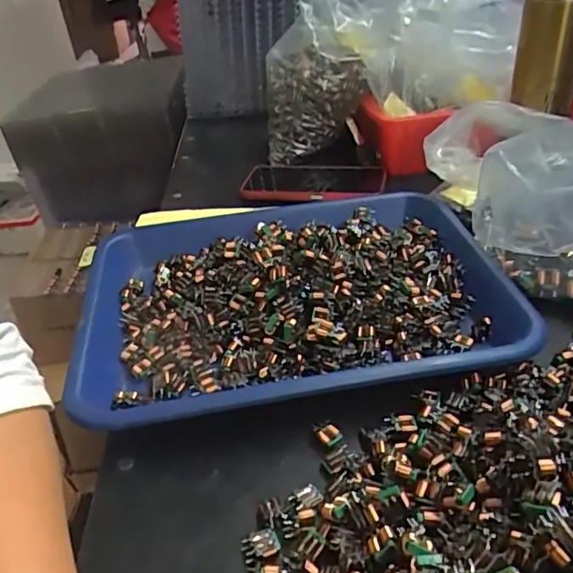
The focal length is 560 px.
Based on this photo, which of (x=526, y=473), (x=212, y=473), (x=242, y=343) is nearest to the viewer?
(x=526, y=473)

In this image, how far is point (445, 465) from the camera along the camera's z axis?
0.31 metres

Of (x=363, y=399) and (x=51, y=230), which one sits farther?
(x=51, y=230)

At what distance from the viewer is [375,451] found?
0.35m

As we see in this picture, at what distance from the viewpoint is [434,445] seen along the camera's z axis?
1.082ft

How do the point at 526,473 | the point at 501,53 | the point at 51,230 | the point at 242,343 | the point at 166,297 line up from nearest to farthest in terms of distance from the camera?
the point at 526,473
the point at 242,343
the point at 166,297
the point at 501,53
the point at 51,230

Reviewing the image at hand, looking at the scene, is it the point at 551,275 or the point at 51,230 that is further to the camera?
the point at 51,230

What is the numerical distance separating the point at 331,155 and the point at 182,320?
1.101 ft

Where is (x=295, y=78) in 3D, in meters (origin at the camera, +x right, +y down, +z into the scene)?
(0.011, -0.258, 0.697)

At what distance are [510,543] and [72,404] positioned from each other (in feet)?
0.89

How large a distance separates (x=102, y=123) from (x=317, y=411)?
0.80m

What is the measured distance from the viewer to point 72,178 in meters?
1.03

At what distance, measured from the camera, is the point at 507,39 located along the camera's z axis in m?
0.64

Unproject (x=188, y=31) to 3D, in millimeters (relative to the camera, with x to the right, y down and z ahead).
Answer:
(-153, -397, 871)

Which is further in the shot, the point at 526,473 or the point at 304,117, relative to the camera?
the point at 304,117

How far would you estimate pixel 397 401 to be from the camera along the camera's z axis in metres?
0.37

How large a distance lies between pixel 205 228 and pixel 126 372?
18.5 cm

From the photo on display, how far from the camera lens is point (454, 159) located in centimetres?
56.4

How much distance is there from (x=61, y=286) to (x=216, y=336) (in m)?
0.56

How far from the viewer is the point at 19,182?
78.44 inches

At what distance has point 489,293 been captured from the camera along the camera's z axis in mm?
445

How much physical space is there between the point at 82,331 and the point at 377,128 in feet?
1.40

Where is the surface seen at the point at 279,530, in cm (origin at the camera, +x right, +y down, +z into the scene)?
(-0.4, 13.8, 31.6)
